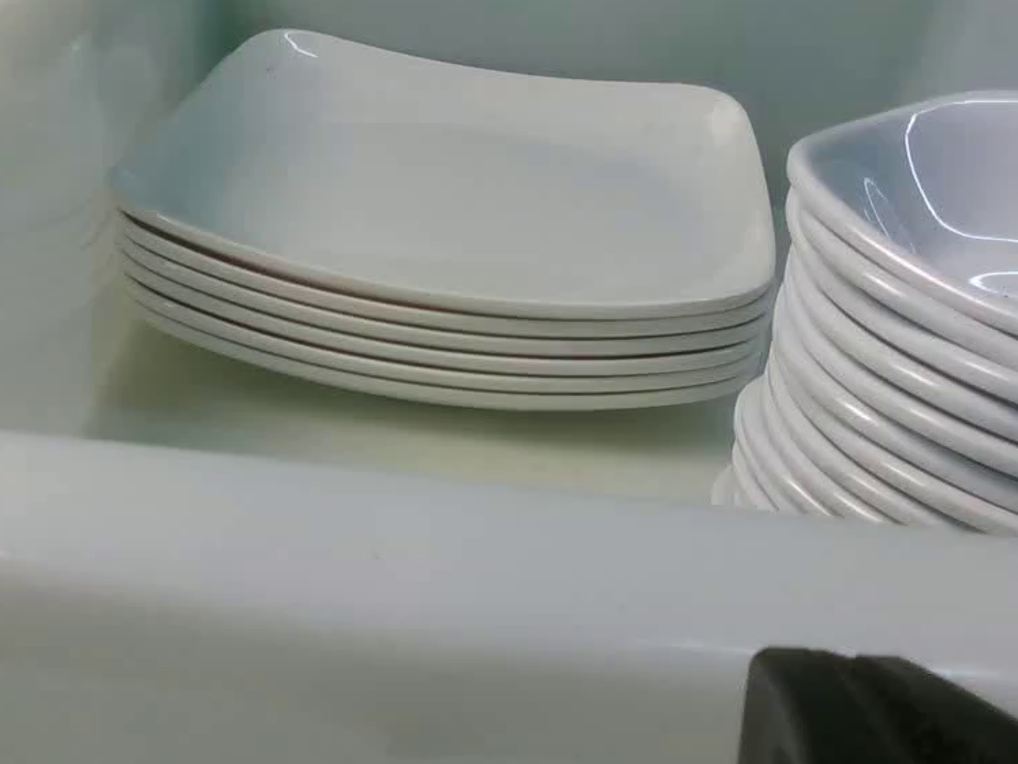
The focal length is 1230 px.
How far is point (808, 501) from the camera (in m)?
0.272
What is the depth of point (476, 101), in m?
0.562
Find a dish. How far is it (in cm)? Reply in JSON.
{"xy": [403, 179], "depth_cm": 51.4}
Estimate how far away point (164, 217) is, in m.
0.399
